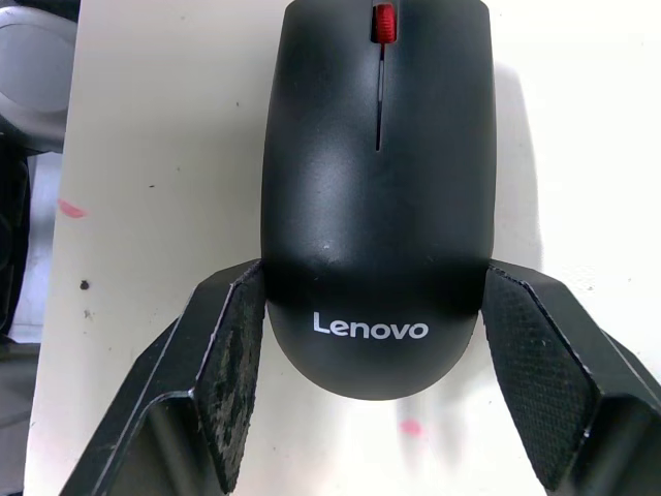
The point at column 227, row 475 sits seven centimetres from the camera.
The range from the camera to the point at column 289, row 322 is ten centimetres.
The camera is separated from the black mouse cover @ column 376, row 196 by nine centimetres.
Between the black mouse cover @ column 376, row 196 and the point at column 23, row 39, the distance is twenty-eight centimetres.
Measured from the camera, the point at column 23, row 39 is twenty-four centimetres away.
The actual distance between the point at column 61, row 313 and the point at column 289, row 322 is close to nine centimetres.
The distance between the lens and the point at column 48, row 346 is thirteen centimetres.
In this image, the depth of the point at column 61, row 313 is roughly thirteen centimetres.
